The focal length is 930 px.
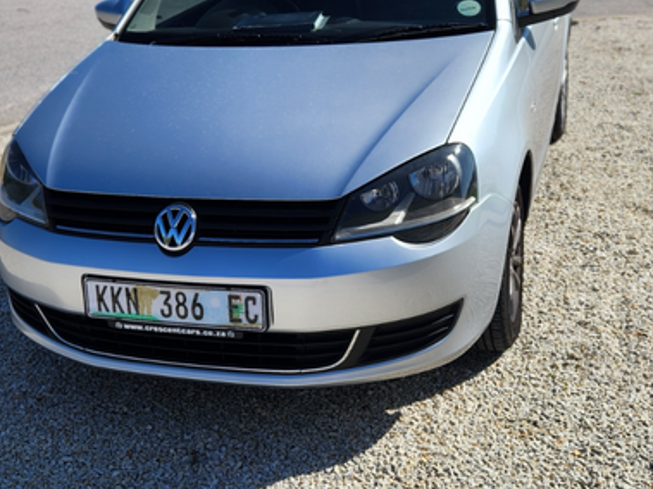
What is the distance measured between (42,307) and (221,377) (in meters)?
0.69

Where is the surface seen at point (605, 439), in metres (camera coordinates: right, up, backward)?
(0.93, -0.65, -3.10)

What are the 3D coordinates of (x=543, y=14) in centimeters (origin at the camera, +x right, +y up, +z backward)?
(90, 95, -387)

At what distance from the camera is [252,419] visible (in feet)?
10.8

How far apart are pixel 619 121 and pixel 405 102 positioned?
4.09m

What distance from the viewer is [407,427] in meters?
3.23

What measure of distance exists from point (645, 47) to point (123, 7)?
21.0ft

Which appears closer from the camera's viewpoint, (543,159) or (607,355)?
(607,355)

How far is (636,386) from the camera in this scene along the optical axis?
3403mm

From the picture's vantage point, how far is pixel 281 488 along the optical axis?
2.92 m

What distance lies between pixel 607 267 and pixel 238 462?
7.14ft

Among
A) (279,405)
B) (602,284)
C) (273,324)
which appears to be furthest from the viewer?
(602,284)

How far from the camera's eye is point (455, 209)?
2928 mm

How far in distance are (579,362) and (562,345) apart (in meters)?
0.14

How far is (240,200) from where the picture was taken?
2.83 meters

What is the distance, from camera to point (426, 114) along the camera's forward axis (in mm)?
3066

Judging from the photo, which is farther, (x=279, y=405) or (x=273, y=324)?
(x=279, y=405)

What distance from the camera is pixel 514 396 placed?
337 cm

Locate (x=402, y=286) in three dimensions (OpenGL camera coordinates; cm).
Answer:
(23, -13, -284)

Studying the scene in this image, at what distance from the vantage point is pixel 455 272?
294cm

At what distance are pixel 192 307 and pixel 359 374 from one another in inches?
22.4

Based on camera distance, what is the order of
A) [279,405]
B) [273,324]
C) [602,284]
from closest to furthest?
1. [273,324]
2. [279,405]
3. [602,284]
